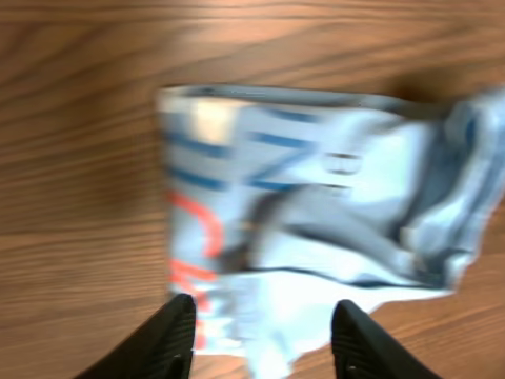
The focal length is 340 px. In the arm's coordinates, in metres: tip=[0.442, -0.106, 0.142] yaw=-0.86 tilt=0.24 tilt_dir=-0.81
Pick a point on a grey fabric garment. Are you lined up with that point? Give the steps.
Grey fabric garment: pixel (339, 187)
Spot straight below the gripper: (216, 161)
Gap right in the image ≈ 0.078 m
Gap up in the image ≈ -0.022 m
Image right, in the arm's axes = (cos(yaw), sin(yaw)) = (cos(-0.86), sin(-0.86)) = (0.652, -0.758)
Image up, in the arm's axes = (-sin(yaw), cos(yaw)) = (0.758, 0.652)
Move = gap right × image right + gap up × image up = 0.078 × (0.652, -0.758) + (-0.022) × (0.758, 0.652) = (0.034, -0.073) m
New position = tip + move = (0.442, -0.106) + (0.034, -0.073) = (0.476, -0.179) m
Distance to move = √(0.034² + (-0.073)²) = 0.081 m
Lined up (within 0.02 m)? 0.081 ≥ 0.02, so no
